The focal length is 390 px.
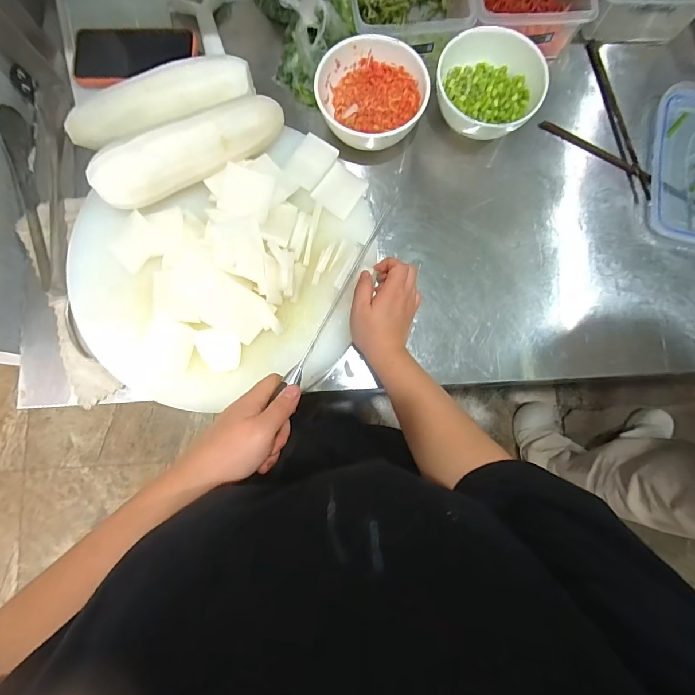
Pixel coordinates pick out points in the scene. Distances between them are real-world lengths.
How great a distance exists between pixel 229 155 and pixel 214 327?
0.205 m

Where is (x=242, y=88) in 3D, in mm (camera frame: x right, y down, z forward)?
(-133, -328, 490)

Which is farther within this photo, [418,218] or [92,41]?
[92,41]

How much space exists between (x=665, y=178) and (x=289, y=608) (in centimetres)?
68.5

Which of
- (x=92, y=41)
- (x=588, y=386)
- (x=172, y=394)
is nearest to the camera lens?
(x=172, y=394)

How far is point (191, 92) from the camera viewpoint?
488 mm

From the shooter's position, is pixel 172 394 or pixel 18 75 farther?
pixel 18 75

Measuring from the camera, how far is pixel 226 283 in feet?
1.444

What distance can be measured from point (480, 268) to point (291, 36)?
0.400 m

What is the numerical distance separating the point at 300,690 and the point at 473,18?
0.734 meters

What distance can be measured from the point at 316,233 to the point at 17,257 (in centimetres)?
42.8

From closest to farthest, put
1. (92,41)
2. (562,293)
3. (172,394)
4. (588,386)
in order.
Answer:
(172,394)
(562,293)
(92,41)
(588,386)

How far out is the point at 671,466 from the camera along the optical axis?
74.0 cm

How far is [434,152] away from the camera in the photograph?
1.729ft

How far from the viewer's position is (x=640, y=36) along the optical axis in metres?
0.542

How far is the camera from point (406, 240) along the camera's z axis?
50.6cm

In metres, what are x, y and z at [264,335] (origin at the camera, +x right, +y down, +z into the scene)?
(-0.097, -0.014, 0.453)

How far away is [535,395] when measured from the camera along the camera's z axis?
1.277 meters

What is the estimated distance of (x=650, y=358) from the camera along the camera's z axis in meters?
0.494

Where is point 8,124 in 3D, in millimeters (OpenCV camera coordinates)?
(-464, -305, 530)

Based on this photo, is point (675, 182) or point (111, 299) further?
point (675, 182)

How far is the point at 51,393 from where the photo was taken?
48.9 cm

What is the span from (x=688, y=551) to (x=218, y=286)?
5.478 ft
